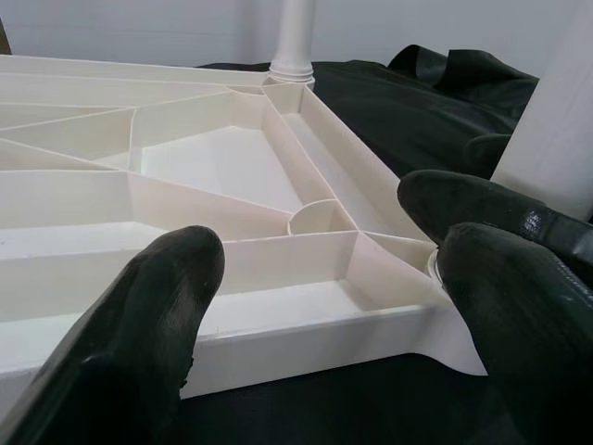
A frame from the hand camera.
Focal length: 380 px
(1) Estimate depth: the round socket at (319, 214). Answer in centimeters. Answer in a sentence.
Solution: The distance between the lens and the round socket at (319, 214) is 20.0 centimeters.
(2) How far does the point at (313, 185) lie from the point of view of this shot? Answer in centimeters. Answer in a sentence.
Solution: The distance from the camera to the point at (313, 185) is 23.8 centimeters.
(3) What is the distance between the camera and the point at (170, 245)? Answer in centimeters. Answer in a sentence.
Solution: Measured from the camera, the point at (170, 245) is 8.3 centimeters away.
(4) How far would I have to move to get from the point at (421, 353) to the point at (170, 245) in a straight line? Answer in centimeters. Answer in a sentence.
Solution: The actual distance between the point at (421, 353) and the point at (170, 245) is close to 13.7 centimeters.
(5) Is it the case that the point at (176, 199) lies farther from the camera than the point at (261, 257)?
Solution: yes
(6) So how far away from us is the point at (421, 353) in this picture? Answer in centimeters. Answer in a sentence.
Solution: The scene depth at the point at (421, 353) is 17.5 centimeters.
